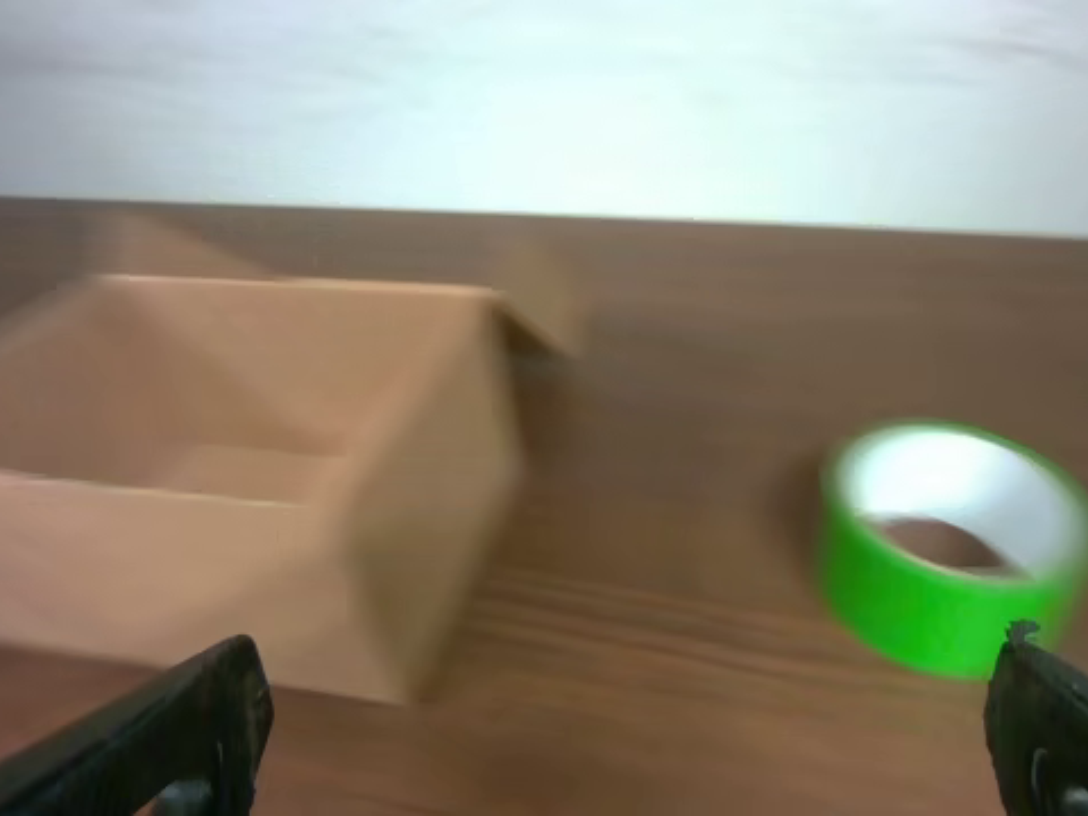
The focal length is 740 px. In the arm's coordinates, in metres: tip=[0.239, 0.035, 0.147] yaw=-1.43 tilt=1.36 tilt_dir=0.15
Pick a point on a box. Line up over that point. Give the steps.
Box: pixel (216, 454)
Spot straight below the gripper: below the picture
Error right in the picture ≈ -0.229 m
Error up in the picture ≈ 0.240 m
Picture right, in the arm's axes = (cos(yaw), sin(yaw)) = (cos(-1.43), sin(-1.43)) = (0.140, -0.990)
Picture up, in the arm's axes = (-sin(yaw), cos(yaw)) = (0.990, 0.140)
Move = error right × picture right + error up × picture up = -0.229 × (0.140, -0.990) + 0.240 × (0.990, 0.140) = (0.206, 0.260) m
New position = tip + move = (0.239, 0.035) + (0.206, 0.260) = (0.445, 0.295) m
Distance to move = √(0.206² + 0.260²) = 0.332 m
Lined up before the move (within 0.02 m)? 0.332 ≥ 0.02, so no
